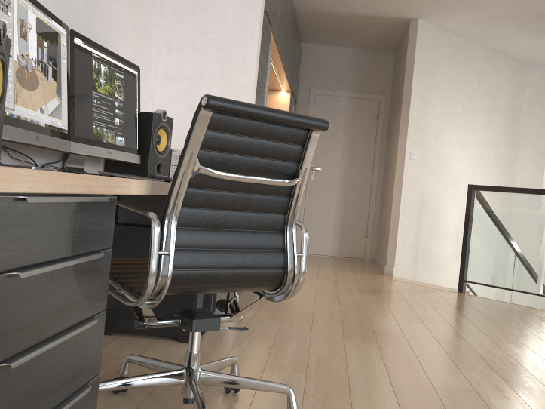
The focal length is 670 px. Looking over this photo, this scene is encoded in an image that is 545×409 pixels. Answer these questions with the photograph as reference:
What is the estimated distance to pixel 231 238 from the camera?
2029mm

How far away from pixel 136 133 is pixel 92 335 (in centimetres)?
174

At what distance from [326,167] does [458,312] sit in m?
3.96

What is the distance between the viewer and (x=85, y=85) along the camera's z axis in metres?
2.65

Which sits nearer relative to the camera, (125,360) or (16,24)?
(16,24)

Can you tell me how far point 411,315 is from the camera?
179 inches

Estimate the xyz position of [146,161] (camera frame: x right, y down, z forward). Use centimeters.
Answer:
(-60, -21, 325)

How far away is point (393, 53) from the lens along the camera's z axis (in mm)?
8466

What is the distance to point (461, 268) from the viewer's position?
607 centimetres

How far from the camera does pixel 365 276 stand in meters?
6.70

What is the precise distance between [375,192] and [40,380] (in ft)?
24.4

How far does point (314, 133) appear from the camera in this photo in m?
2.08

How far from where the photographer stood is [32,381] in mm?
1265

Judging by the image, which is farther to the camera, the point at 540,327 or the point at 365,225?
the point at 365,225

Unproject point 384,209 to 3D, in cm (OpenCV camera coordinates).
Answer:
(134, 6, 794)

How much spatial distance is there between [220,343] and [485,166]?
5.53 metres

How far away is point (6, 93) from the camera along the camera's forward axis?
1.77 meters

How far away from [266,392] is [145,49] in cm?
217

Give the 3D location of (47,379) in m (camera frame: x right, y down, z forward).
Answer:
(-0.44, 0.34, 1.34)

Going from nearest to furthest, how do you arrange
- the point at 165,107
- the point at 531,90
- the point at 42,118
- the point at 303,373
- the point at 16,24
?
the point at 16,24 < the point at 42,118 < the point at 303,373 < the point at 165,107 < the point at 531,90

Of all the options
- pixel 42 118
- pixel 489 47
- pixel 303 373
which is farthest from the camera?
pixel 489 47

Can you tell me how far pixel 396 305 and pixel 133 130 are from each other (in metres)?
2.63

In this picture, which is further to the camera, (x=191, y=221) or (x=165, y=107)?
(x=165, y=107)
